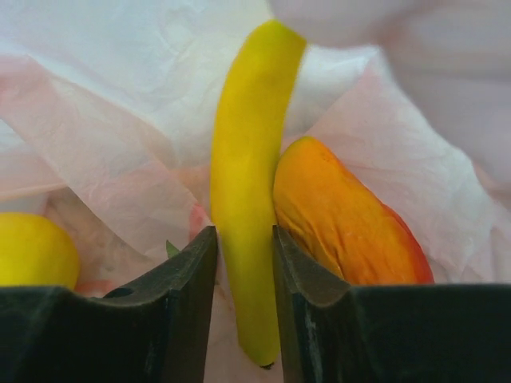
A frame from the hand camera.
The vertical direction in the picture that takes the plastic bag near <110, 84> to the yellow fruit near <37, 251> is down.
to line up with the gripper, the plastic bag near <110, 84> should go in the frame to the right.
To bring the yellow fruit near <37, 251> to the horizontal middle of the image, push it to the right.
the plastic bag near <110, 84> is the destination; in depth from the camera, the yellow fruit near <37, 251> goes farther
